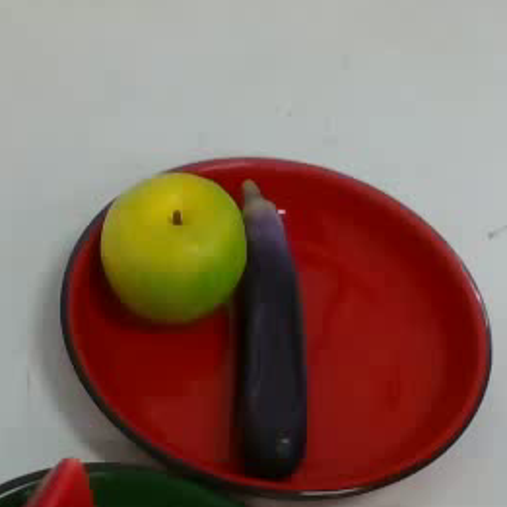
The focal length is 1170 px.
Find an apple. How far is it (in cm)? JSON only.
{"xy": [175, 234], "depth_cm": 63.6}
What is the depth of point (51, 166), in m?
0.744
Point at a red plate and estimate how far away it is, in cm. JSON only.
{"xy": [395, 325], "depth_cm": 69.1}
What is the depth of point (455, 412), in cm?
63.2
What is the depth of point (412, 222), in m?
0.703
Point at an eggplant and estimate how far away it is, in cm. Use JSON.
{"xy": [270, 305], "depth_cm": 64.1}
